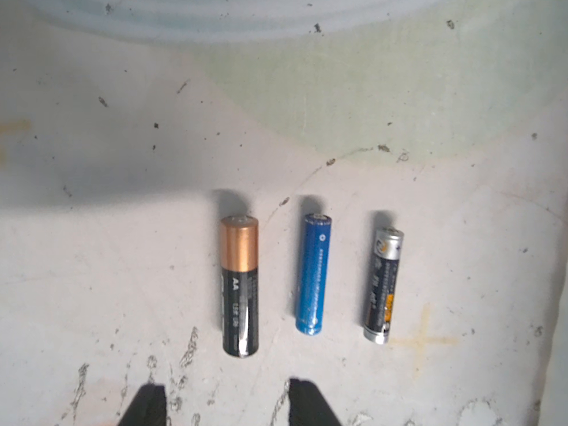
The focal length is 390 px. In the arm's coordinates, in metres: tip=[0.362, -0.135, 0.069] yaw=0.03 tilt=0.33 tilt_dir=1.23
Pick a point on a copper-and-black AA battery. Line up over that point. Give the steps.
Copper-and-black AA battery: pixel (240, 287)
Spot straight below the gripper: (211, 276)
Offset right in the image ≈ 0.010 m
Offset up in the image ≈ 0.001 m
Image right, in the arm's axes = (cos(yaw), sin(yaw)) = (cos(0.03), sin(0.03)) = (1.000, 0.030)
Image up, in the arm's axes = (-sin(yaw), cos(yaw)) = (-0.030, 1.000)
Move = offset right × image right + offset up × image up = 0.010 × (1.000, 0.030) + 0.001 × (-0.030, 1.000) = (0.010, 0.001) m
Target = tip + move = (0.362, -0.135) + (0.010, 0.001) = (0.372, -0.134) m
Length of the move = √(0.010² + 0.001²) = 0.010 m
Already lined up (within 0.02 m)? 0.010 < 0.02, so yes
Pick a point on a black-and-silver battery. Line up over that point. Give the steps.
Black-and-silver battery: pixel (383, 287)
Spot straight below the gripper: (211, 276)
Offset right in the image ≈ 0.066 m
Offset up in the image ≈ -0.004 m
Image right, in the arm's axes = (cos(yaw), sin(yaw)) = (cos(0.03), sin(0.03)) = (1.000, 0.030)
Image up, in the arm's axes = (-sin(yaw), cos(yaw)) = (-0.030, 1.000)
Move = offset right × image right + offset up × image up = 0.066 × (1.000, 0.030) + (-0.004) × (-0.030, 1.000) = (0.066, -0.002) m
Target = tip + move = (0.362, -0.135) + (0.066, -0.002) = (0.428, -0.137) m
Length of the move = √(0.066² + (-0.002)²) = 0.066 m
Already lined up (within 0.02 m)? 0.066 ≥ 0.02, so no
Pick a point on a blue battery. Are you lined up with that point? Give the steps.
Blue battery: pixel (313, 274)
Spot straight below the gripper: (211, 276)
Offset right in the image ≈ 0.038 m
Offset up in the image ≈ 0.002 m
Image right, in the arm's axes = (cos(yaw), sin(yaw)) = (cos(0.03), sin(0.03)) = (1.000, 0.030)
Image up, in the arm's axes = (-sin(yaw), cos(yaw)) = (-0.030, 1.000)
Move = offset right × image right + offset up × image up = 0.038 × (1.000, 0.030) + 0.002 × (-0.030, 1.000) = (0.038, 0.003) m
Target = tip + move = (0.362, -0.135) + (0.038, 0.003) = (0.400, -0.132) m
Length of the move = √(0.038² + 0.003²) = 0.038 m
Lined up (within 0.02 m)? 0.038 ≥ 0.02, so no
